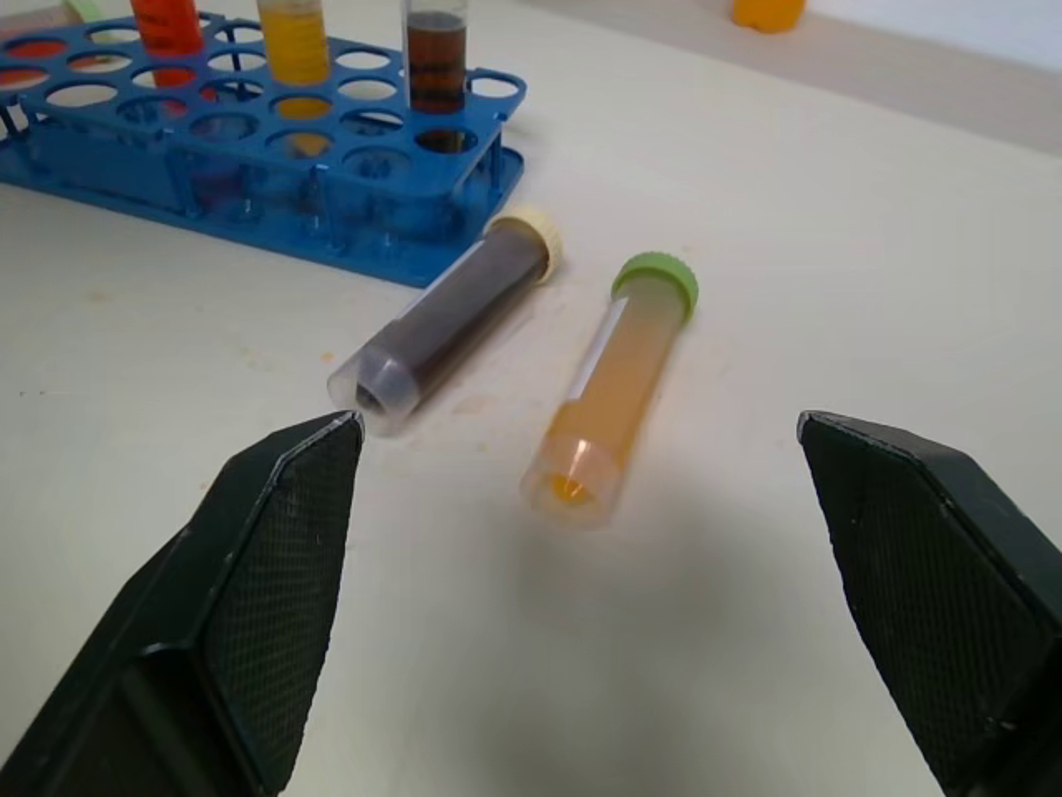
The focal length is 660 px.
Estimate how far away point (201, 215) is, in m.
0.296
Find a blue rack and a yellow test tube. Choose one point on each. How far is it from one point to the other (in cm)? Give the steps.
Blue rack: pixel (382, 190), depth: about 25.7 cm
Yellow test tube: pixel (573, 480), depth: about 20.4 cm
Offset across the image: about 12.8 cm
Depth offset = 25.7 - 20.4 = 5.3 cm
Straight-line distance = sqrt(offset across the image^2 + depth offset^2) = sqrt(12.8^2 + 5.3^2) = 13.9 cm
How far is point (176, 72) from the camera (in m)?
0.313
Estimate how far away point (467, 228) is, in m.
0.313
